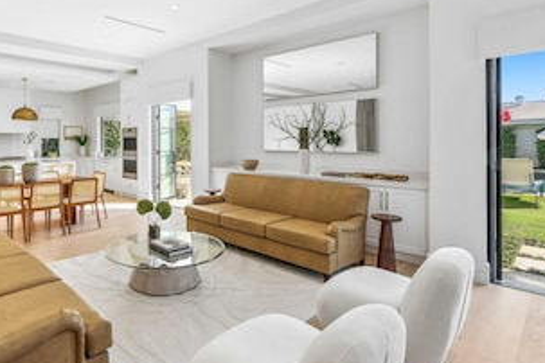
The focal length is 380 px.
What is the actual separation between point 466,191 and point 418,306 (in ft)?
6.63

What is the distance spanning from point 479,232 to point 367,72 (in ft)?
7.06

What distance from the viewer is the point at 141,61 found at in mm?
6894

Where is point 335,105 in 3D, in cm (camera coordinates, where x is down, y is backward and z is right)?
(-105, -518, 72)

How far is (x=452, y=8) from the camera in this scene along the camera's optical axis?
3710mm

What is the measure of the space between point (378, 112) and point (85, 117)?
26.0ft

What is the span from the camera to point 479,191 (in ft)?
12.5

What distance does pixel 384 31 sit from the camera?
4.76 meters

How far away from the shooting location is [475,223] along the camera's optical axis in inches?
152

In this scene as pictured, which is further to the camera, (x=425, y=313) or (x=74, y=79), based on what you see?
(x=74, y=79)

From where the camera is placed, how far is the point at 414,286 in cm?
221

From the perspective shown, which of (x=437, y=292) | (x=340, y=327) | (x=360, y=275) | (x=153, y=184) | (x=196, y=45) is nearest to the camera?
(x=340, y=327)

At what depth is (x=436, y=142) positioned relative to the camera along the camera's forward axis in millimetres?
3979

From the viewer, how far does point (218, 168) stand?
590 cm

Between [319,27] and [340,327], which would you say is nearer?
[340,327]

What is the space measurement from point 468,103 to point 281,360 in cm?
299

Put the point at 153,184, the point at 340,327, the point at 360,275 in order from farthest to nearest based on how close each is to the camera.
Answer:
the point at 153,184 > the point at 360,275 > the point at 340,327

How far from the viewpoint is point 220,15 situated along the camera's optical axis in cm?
467

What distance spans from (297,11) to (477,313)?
3567mm

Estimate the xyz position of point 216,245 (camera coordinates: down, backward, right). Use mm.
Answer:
(538, -3399, -556)

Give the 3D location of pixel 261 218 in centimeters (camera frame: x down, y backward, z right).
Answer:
(37, -430, -21)

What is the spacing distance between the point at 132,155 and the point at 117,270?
16.1 ft

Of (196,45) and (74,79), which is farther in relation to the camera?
(74,79)
